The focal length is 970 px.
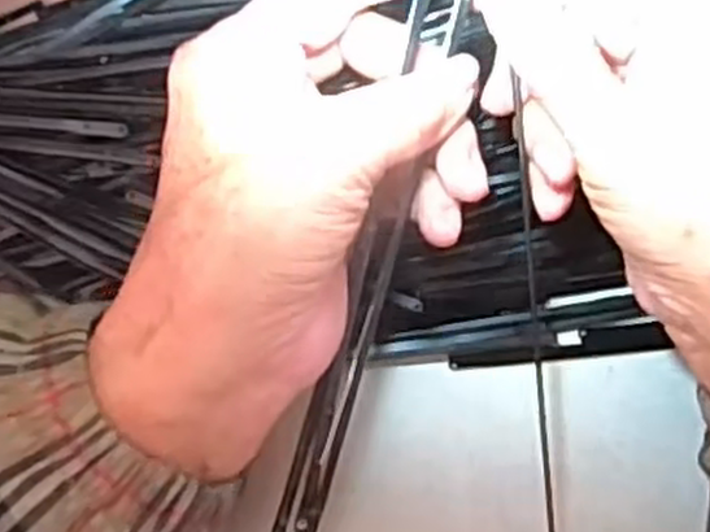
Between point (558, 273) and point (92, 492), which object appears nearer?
point (92, 492)

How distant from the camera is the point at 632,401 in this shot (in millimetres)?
324

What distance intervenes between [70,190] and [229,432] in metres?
0.113

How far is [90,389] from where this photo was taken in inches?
9.09

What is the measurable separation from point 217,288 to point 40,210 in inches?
4.56

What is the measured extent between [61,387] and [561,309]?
16.6 centimetres

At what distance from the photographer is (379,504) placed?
320 mm

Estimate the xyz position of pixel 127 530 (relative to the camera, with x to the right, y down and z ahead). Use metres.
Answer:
(-0.054, 0.063, 0.237)

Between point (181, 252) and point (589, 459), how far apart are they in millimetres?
167

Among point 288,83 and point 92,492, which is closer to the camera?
point 92,492

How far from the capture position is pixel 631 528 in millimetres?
320

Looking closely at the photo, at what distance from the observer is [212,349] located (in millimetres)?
228

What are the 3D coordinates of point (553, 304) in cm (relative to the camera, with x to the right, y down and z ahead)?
(6.7, 1.3, 32.4)

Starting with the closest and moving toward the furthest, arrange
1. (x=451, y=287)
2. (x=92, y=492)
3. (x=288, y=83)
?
(x=92, y=492) < (x=288, y=83) < (x=451, y=287)

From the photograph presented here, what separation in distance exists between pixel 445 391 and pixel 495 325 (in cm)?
2.7

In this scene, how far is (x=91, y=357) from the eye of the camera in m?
0.236

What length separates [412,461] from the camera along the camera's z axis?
322 mm

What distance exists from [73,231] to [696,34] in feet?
0.644

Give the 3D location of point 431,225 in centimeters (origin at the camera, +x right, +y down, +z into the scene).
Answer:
(2.1, -1.1, 26.1)

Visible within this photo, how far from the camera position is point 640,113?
0.252 metres

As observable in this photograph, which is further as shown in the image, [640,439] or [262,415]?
[640,439]

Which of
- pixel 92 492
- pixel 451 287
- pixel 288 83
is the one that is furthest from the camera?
pixel 451 287

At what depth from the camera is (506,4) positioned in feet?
0.895
